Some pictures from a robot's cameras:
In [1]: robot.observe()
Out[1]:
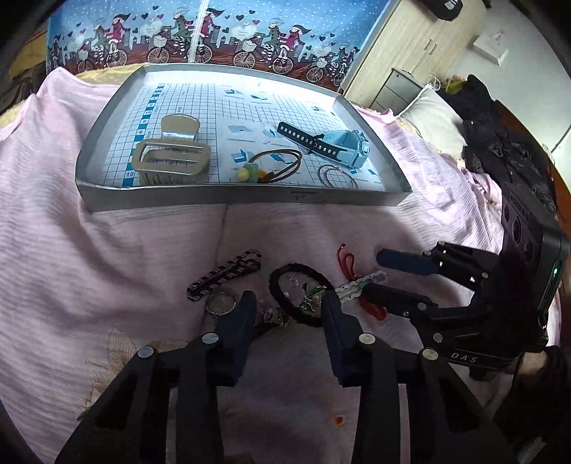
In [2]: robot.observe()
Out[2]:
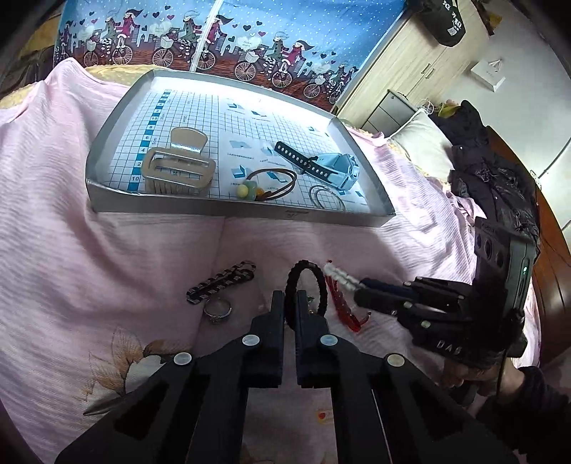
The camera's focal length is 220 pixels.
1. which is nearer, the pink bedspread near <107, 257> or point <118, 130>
The pink bedspread near <107, 257> is closest.
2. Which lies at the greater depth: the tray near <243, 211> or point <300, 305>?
That would be the tray near <243, 211>.
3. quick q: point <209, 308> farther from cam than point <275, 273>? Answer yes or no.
No
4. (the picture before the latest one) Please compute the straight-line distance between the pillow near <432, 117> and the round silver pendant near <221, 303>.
approx 97.3 cm
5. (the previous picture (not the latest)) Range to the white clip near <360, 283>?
17.1 cm.
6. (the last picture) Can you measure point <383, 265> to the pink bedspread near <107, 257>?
Looks like 27.3 cm.
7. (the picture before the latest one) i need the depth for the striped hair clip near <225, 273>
Roughly 14.1 cm from the viewpoint.
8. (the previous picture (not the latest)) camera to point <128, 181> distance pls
I'd say 14.4 cm.
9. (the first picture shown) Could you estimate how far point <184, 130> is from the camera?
I'd say 14.1 cm.
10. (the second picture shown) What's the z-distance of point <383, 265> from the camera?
Roughly 24.5 cm from the viewpoint.
